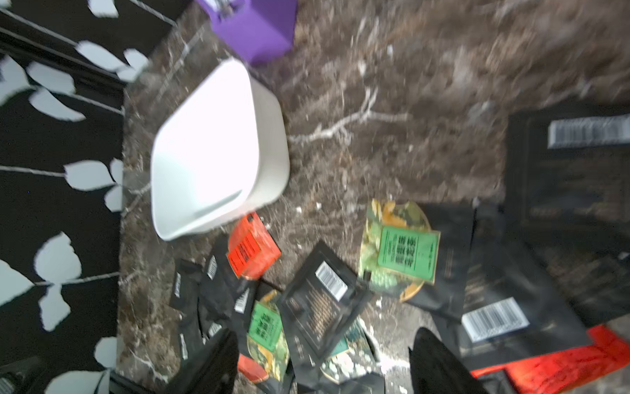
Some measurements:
| relative depth the spot at (171, 376) wrt the spot at (504, 47) (mm) | 243 |
| more remote of the spot at (572, 372) and the spot at (45, 44) | spot at (45, 44) |
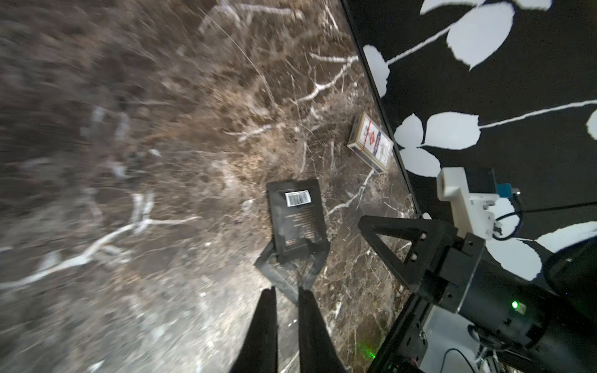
| relative depth the spot at (434, 339) wrt the spot at (92, 49) (mm) | 215 |
| more remote of the spot at (192, 339) and the spot at (357, 248) | spot at (357, 248) |
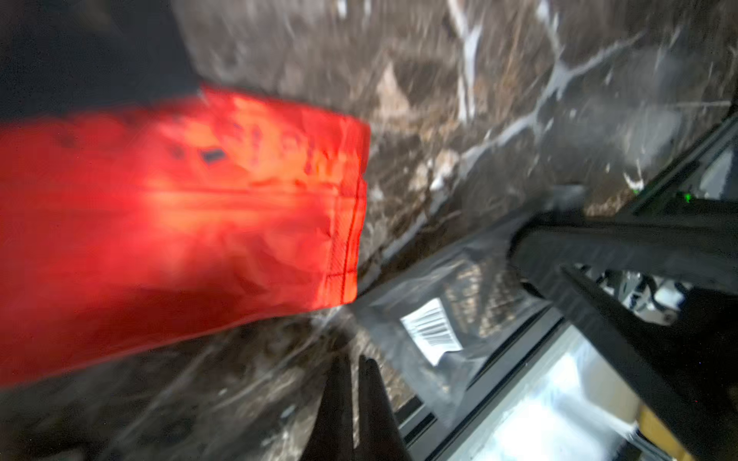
| relative depth the spot at (221, 437) wrt the spot at (247, 138) (mm) | 22 |
| more remote of the spot at (103, 377) and the spot at (286, 364) | spot at (286, 364) |
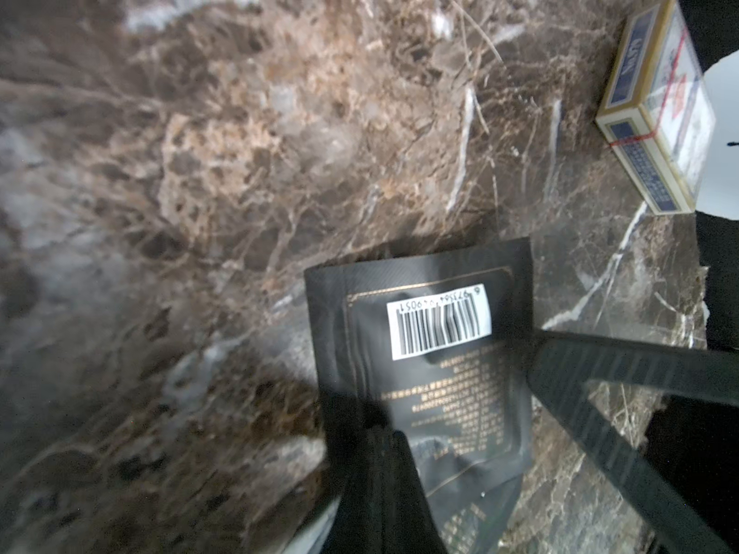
| relative depth the spot at (384, 413) wrt the spot at (211, 177) (mm) | 22 |
| more remote of the spot at (594, 183) and the spot at (235, 470) | spot at (594, 183) |
